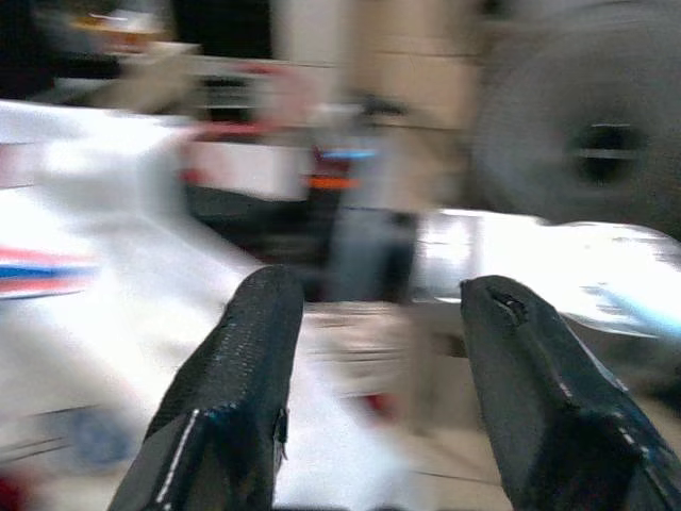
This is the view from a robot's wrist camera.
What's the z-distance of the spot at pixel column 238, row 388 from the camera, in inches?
2.4in
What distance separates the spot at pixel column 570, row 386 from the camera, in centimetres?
6.2cm
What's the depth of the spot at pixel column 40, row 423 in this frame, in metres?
0.196m
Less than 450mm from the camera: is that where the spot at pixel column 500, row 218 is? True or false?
true
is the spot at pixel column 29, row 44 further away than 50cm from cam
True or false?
true
